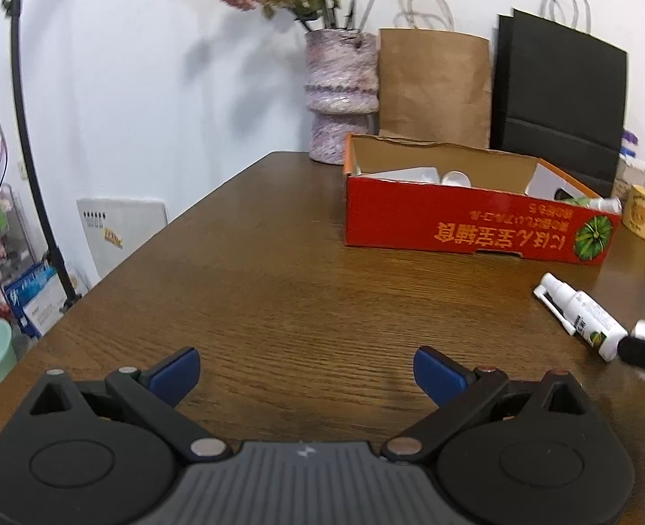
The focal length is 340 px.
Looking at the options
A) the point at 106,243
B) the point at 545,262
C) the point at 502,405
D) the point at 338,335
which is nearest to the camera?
the point at 502,405

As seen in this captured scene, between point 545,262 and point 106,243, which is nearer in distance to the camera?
point 545,262

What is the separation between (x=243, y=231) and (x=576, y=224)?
36.4 centimetres

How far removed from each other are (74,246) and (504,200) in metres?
1.376

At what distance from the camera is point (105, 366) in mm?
184

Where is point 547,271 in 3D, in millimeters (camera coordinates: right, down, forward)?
(236, 9, 295)

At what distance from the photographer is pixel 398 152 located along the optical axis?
48.6 centimetres

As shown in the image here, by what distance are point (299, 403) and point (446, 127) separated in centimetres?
53.0

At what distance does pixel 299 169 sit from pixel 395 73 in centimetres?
25.3

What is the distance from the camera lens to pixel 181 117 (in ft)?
2.336

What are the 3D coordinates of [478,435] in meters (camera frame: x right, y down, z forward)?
(0.034, 0.037, 0.060)

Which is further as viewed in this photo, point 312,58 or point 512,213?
point 312,58

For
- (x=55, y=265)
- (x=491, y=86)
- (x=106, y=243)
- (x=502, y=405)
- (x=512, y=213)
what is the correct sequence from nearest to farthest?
1. (x=502, y=405)
2. (x=512, y=213)
3. (x=491, y=86)
4. (x=55, y=265)
5. (x=106, y=243)

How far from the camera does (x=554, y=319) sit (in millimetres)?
231

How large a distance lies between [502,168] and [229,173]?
23.39 inches

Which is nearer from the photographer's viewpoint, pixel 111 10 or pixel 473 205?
pixel 473 205

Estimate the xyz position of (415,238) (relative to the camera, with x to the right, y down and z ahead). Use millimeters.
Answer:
(89, -23, 313)

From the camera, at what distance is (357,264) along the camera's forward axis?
29.8cm

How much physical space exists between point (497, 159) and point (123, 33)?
91.6 cm

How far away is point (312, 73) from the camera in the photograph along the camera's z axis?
1.644 feet

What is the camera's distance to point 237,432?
15.6 centimetres

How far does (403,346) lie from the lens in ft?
0.698

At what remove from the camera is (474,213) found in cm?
29.0
